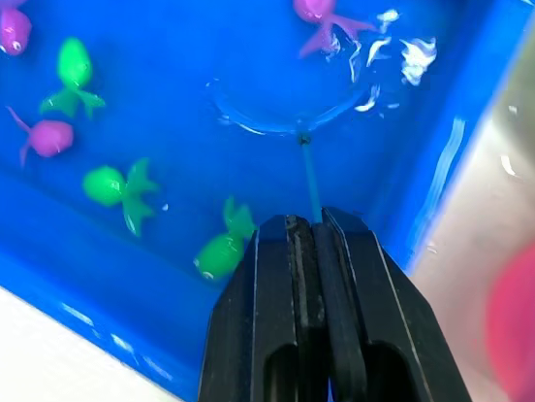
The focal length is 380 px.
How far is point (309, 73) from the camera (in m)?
0.169
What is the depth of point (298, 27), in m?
0.171
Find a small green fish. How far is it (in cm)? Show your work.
Position in the image: (220, 256)
Opposite edges: (207, 278), (247, 206)
Span in the image = √((247 - 207)² + (278 - 206)²) = 82 px
Actual span ≈ 3.6 cm
Depth = focal length · actual span / span in the image = 380 · 3.6 / 82 = 16.7 cm
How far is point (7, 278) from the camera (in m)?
0.125
